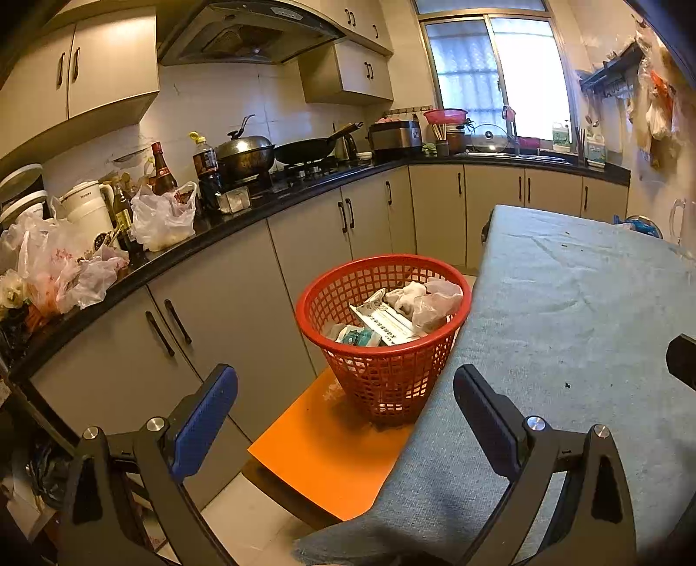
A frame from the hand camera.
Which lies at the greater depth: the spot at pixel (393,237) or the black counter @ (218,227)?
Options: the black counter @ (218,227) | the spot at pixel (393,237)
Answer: the spot at pixel (393,237)
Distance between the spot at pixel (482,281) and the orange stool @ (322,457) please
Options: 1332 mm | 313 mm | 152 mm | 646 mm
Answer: 313 mm
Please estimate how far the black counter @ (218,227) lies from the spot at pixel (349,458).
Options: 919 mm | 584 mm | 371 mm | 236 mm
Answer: 584 mm
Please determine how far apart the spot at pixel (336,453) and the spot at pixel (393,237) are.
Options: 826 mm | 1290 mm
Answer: 1290 mm
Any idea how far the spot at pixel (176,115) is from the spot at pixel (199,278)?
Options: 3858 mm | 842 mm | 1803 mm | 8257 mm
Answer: 842 mm
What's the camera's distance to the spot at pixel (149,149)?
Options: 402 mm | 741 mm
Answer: 741 mm
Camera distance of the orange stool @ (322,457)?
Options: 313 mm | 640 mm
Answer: 313 mm
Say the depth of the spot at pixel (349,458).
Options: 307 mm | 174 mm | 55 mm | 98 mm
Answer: 307 mm
